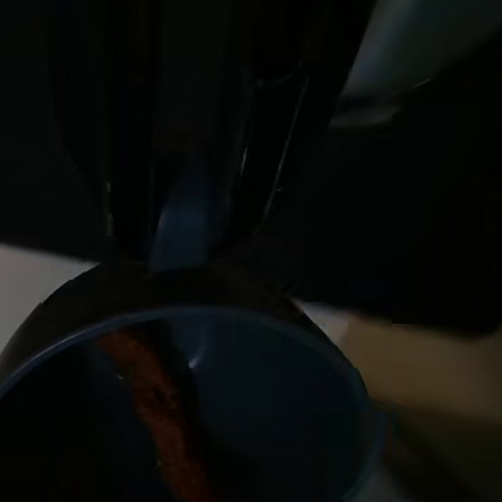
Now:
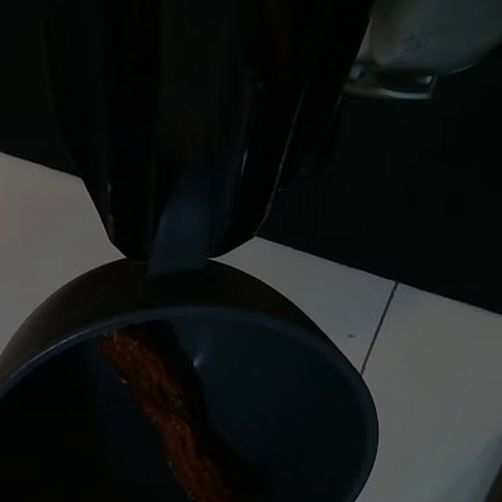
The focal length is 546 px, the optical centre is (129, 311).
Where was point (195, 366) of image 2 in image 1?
moved
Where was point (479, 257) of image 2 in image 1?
[284, 249]
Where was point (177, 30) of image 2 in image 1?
on the gripper
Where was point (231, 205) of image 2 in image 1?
on the gripper
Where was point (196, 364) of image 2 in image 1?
moved
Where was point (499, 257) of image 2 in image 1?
[303, 247]
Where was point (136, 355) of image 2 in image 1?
moved
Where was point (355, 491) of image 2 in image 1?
on the gripper
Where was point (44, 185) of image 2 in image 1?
out of view
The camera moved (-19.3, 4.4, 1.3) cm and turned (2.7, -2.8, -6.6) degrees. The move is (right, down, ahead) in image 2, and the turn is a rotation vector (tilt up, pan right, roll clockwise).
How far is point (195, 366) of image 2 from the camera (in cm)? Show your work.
Same point in image 1: it moved, so can't triangulate
Depth by eye ~ 18.4 cm
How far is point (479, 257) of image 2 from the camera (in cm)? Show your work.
Same point in image 1: (284, 249)
Lens distortion: small
With the camera's turn undone = (284, 249) rotated by (-2.7, 2.8, 6.6) degrees = (317, 294)
Parallax in x = 317 - 479 = -162 px
Pixels from centre = 317 - 129 = 188 px
Depth = (focal length * move right - pixels from centre * move ahead) / parallax = (546 * (-19.3) - 188 * 1.3) / (-162) = (-10537.8 - 244.4) / (-162) = -10782.2 / (-162) = 66.6 cm
